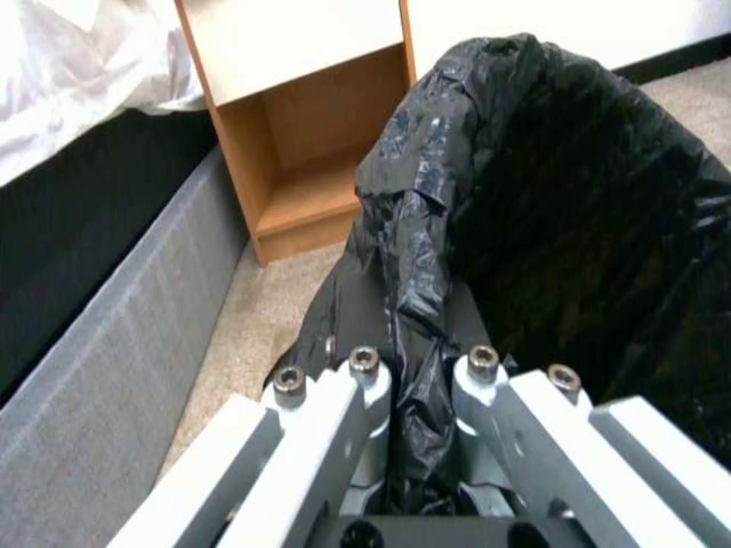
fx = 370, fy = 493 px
Operator: Tell which is farther away: the surface at (101, 92) or the surface at (7, 153).
a) the surface at (7, 153) b) the surface at (101, 92)
Robot: b
Operator: Tell which is farther away: the surface at (32, 63) or the surface at (160, 148).
a) the surface at (32, 63) b) the surface at (160, 148)
Robot: b
Operator: Tell which is farther away: the surface at (708, 123) or the surface at (567, 165).
a) the surface at (567, 165) b) the surface at (708, 123)
Robot: b
